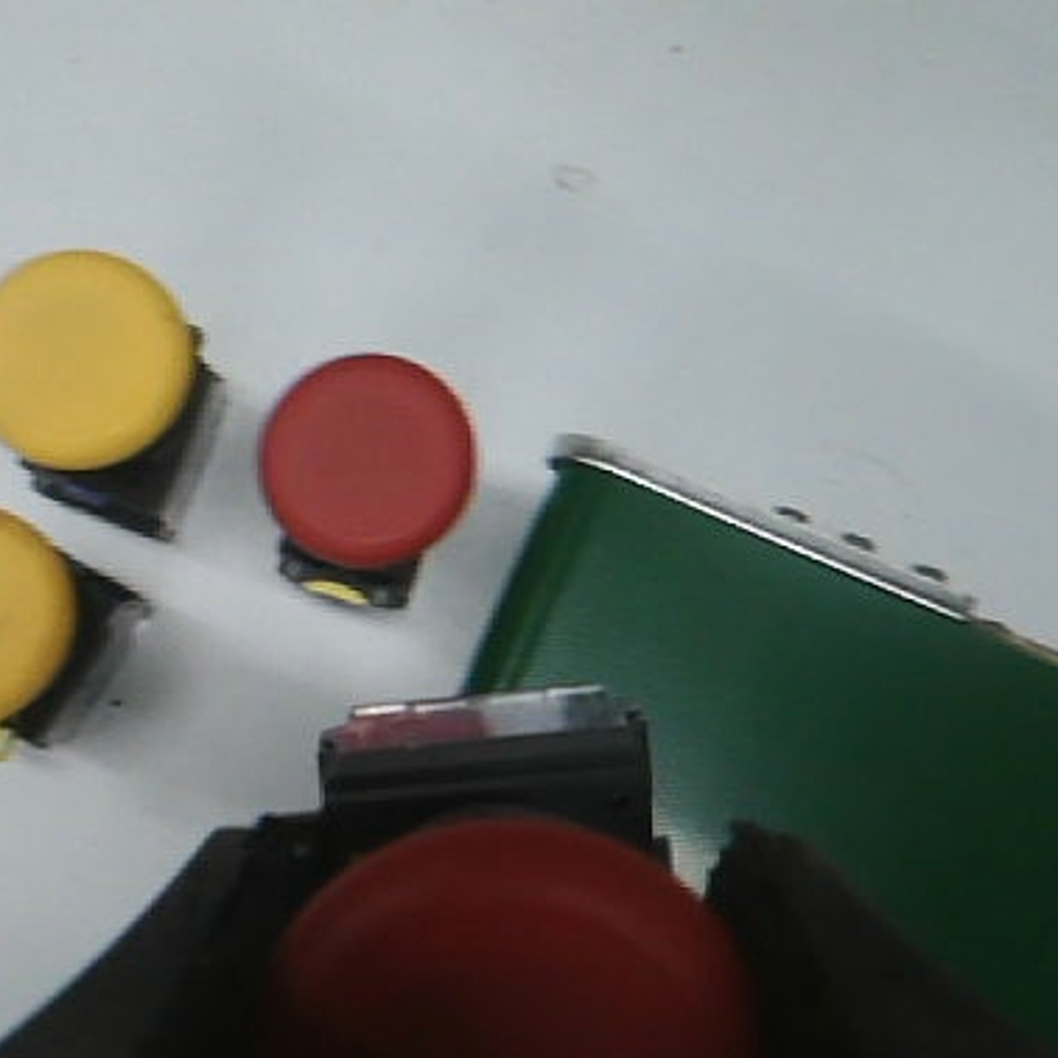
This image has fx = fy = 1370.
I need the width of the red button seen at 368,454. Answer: 3.7 centimeters
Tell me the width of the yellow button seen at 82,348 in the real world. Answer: 3.7 centimeters
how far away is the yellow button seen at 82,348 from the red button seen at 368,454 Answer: 5.2 centimeters
